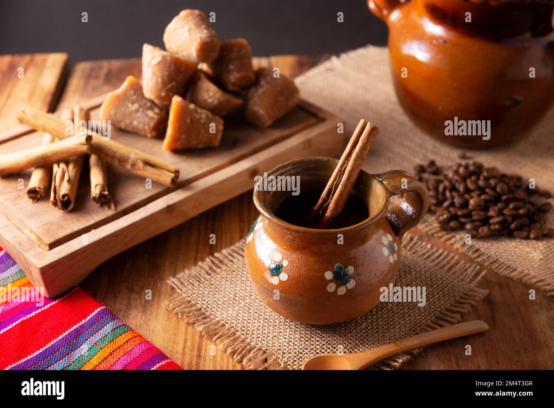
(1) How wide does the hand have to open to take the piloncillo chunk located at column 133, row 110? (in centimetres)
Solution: My estimate is 4.8 centimetres.
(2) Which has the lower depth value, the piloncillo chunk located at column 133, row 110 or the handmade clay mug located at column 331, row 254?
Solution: The handmade clay mug is closer to the camera.
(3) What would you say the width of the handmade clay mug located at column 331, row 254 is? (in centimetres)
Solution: Best guess: 9.9 centimetres.
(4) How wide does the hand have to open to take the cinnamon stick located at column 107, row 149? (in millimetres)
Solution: Maybe 14 millimetres.
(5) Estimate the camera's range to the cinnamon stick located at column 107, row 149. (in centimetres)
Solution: The camera is 64.3 centimetres from the cinnamon stick located at column 107, row 149.
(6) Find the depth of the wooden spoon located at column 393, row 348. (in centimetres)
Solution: 54.4 centimetres.
